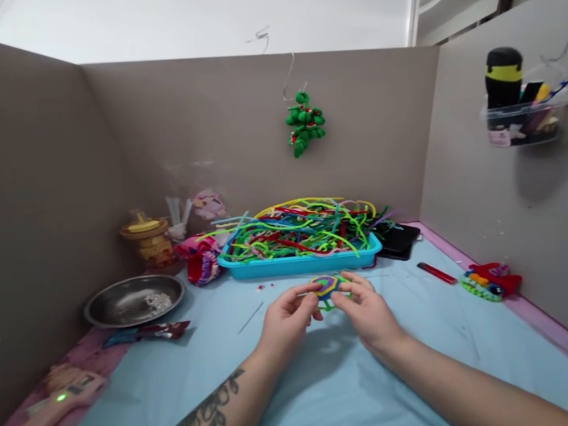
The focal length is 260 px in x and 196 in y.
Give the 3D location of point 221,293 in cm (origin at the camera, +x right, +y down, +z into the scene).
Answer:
(-12.6, 22.3, 57.1)

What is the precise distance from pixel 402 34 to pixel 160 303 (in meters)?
2.348

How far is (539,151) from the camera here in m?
0.338

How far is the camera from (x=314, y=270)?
57.2 centimetres

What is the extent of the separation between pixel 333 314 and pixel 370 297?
132mm

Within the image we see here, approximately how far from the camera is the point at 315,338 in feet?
1.364

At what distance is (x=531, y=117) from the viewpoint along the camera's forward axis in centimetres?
28.8

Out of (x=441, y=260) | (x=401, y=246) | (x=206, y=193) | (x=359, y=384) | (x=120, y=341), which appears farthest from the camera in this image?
(x=206, y=193)

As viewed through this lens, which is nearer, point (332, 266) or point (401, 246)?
point (332, 266)

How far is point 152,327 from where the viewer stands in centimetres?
46.6

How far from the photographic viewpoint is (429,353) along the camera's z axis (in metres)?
0.292

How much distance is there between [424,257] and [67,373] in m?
0.679

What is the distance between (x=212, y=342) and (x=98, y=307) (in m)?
0.240

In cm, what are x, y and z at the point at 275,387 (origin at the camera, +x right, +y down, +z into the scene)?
(-0.8, 28.3, 32.6)

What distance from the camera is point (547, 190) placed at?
34.1 cm

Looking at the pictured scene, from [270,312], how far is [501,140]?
1.486 feet

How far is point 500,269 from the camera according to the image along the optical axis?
0.446 m

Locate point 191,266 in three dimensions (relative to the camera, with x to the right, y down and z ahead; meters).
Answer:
(-0.207, 0.162, 0.630)

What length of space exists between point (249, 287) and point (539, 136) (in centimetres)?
60.3

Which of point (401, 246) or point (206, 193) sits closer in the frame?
point (401, 246)

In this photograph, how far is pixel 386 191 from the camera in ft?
3.188

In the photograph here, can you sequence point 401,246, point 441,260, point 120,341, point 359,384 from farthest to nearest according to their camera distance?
point 401,246
point 441,260
point 120,341
point 359,384
